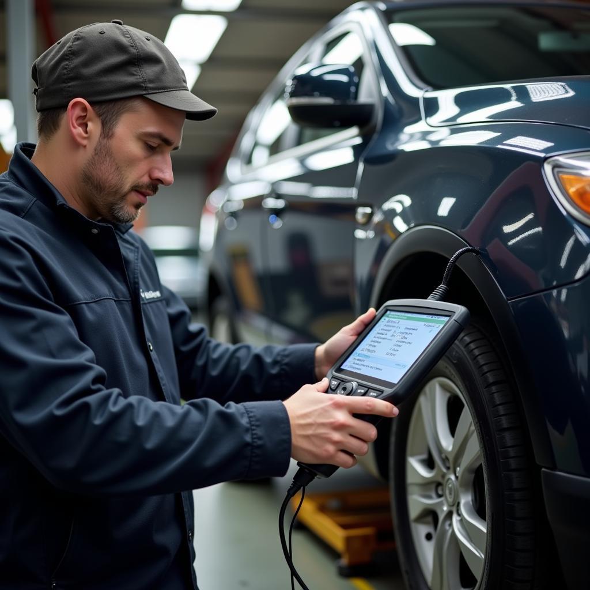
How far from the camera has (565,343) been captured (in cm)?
116

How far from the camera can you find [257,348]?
1.75 m

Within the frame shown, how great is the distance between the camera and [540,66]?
213cm

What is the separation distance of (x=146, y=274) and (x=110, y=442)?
572mm

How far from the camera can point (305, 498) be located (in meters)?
2.43

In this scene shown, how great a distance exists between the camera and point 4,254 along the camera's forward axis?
114 centimetres

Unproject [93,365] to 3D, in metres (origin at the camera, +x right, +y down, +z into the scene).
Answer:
(-0.30, 0.10, 1.15)

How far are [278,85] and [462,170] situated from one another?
6.36ft

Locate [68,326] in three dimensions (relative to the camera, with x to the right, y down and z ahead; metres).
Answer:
(-0.33, 0.05, 1.15)

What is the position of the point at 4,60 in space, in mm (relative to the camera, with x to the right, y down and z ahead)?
(-4256, -3430, 11422)

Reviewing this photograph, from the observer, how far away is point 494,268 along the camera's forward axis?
1309 mm

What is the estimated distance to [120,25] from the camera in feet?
4.46

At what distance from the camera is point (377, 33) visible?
2.15 meters

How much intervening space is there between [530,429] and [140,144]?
79cm

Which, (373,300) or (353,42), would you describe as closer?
(373,300)

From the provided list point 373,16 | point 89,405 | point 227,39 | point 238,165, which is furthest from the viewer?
point 227,39

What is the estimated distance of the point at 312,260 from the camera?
228cm

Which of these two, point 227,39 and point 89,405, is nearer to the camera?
point 89,405

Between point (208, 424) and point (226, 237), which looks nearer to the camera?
point (208, 424)

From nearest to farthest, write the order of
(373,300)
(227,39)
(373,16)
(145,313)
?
(145,313) → (373,300) → (373,16) → (227,39)

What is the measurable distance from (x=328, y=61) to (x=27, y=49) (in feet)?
10.1

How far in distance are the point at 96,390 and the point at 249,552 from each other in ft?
4.41

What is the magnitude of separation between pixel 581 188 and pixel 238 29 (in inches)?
388
